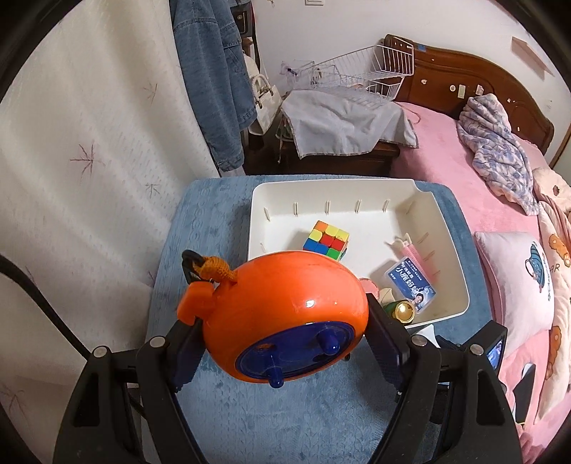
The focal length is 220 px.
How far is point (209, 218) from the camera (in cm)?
42.1
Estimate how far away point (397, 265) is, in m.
0.313
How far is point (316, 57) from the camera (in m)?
0.805
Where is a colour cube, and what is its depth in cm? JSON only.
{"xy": [328, 240], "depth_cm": 32.0}
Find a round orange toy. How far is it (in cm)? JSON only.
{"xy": [286, 314], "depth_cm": 7.5}
